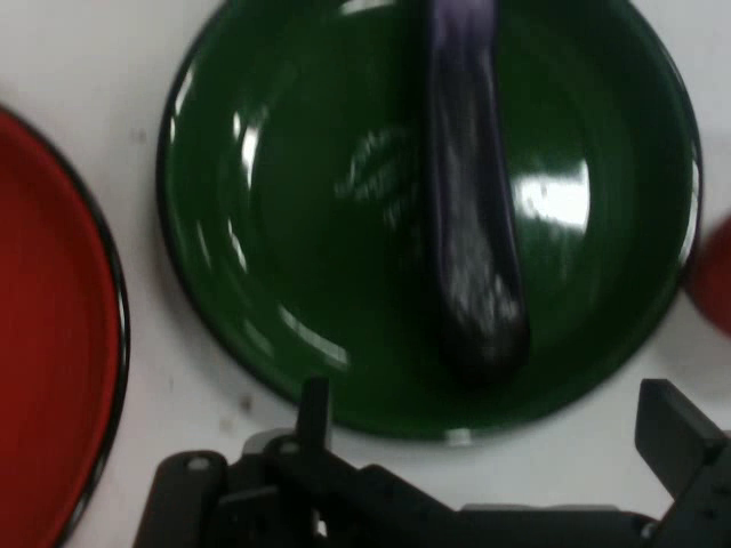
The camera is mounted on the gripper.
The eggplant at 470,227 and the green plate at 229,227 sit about one hundred two millimetres from each other.
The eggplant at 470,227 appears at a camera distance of two hundred seventy-three millimetres.
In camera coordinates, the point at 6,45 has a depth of three hundred twenty-five millimetres.
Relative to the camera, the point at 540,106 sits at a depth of three hundred fourteen millimetres.
